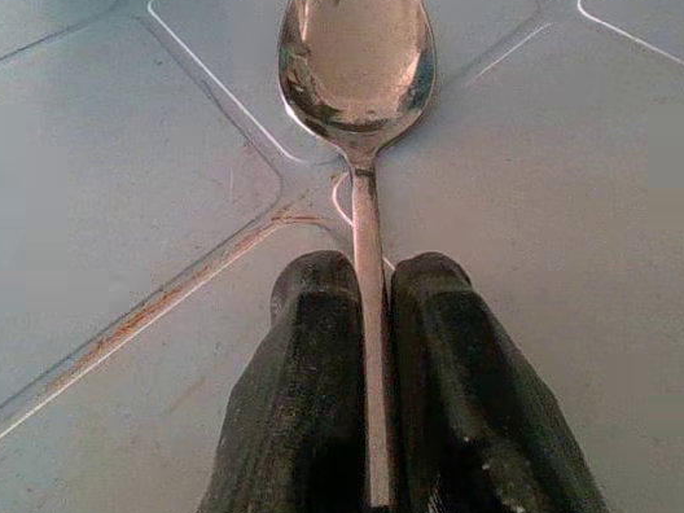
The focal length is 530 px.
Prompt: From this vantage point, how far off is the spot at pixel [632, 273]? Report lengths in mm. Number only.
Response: 109

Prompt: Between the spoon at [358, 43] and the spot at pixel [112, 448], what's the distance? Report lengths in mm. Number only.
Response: 111

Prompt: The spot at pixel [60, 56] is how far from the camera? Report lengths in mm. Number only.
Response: 151

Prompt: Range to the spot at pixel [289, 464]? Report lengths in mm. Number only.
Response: 55

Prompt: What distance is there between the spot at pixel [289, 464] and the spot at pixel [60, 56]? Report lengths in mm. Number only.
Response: 148

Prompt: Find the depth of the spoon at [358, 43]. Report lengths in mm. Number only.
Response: 137

